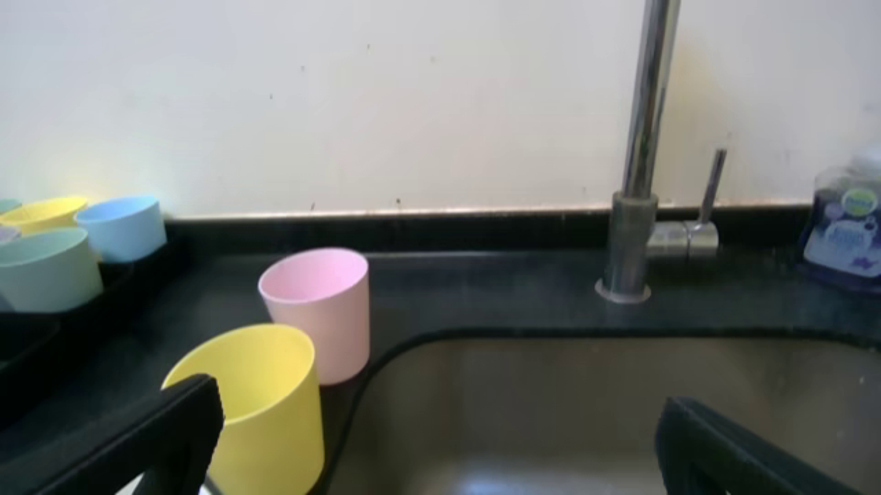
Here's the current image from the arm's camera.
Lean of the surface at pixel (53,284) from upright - 8°
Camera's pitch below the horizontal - 27°
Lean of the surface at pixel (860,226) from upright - 5°
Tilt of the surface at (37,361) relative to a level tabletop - 87°
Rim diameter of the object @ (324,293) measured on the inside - 0.067 m
